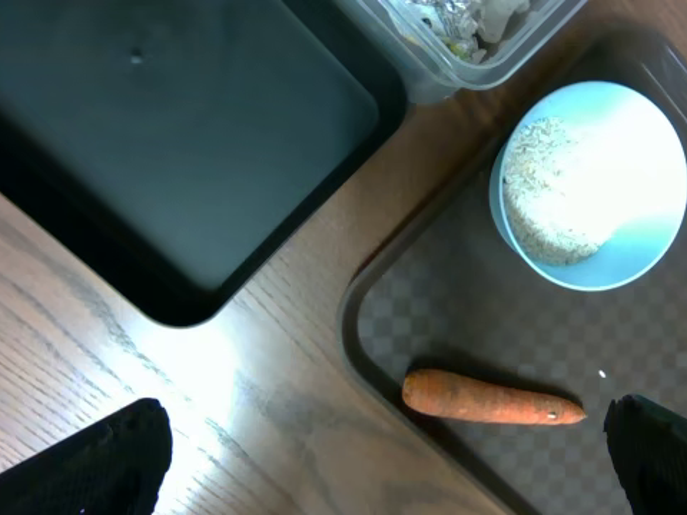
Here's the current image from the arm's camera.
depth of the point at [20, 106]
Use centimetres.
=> 27.3 centimetres
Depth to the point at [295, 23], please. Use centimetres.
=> 27.9 centimetres
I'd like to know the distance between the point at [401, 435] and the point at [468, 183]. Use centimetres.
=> 17.4 centimetres
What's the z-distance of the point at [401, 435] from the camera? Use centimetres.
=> 31.0 centimetres
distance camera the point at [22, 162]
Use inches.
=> 10.8 inches
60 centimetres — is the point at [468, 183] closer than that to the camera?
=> yep
